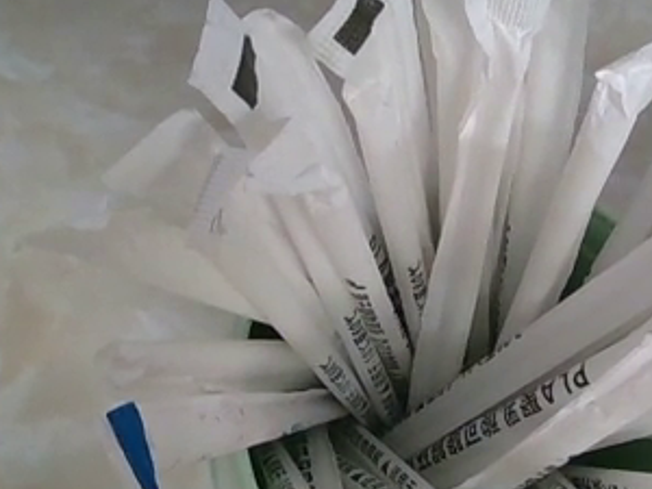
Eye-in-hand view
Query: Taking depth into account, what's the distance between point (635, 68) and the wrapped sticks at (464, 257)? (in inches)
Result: It comes to 1.8 inches.
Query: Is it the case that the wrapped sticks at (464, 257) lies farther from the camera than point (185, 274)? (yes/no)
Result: Yes
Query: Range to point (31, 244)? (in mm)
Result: Looks like 323 millimeters.
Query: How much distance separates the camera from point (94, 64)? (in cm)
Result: The camera is 34.9 centimeters from point (94, 64).
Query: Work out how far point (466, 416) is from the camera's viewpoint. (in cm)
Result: 15.6 centimeters from the camera.
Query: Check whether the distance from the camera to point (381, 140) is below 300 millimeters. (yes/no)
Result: Yes
